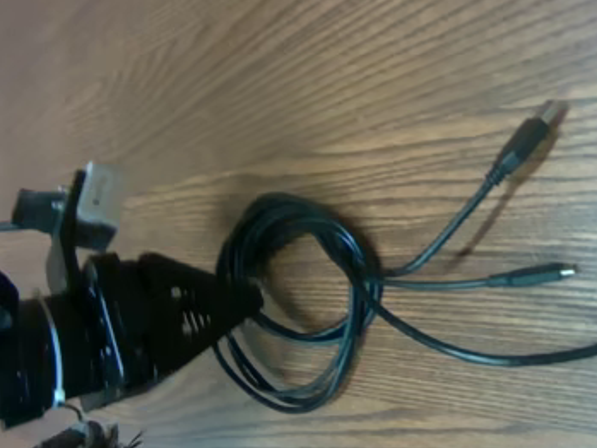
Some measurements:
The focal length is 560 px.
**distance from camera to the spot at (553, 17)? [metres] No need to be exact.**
0.25 m

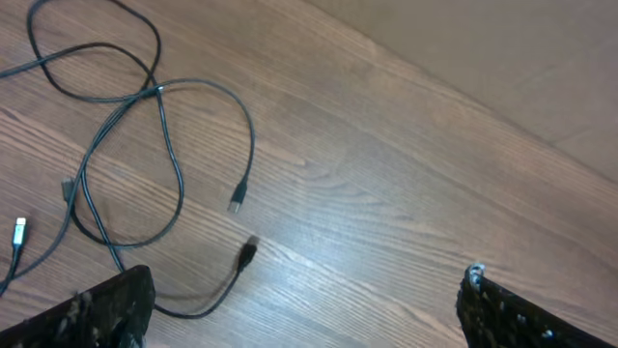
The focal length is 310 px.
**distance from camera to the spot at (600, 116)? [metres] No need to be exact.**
0.49 m

